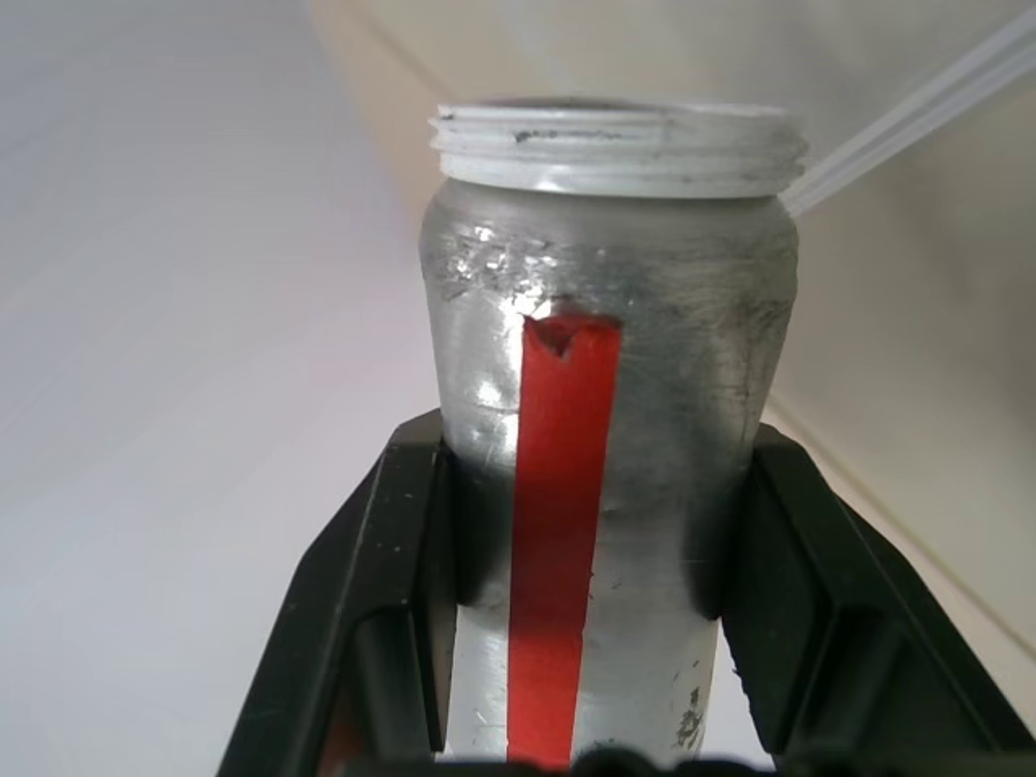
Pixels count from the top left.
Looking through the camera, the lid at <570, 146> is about 0.059 m away.
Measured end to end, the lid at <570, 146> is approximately 0.038 m.
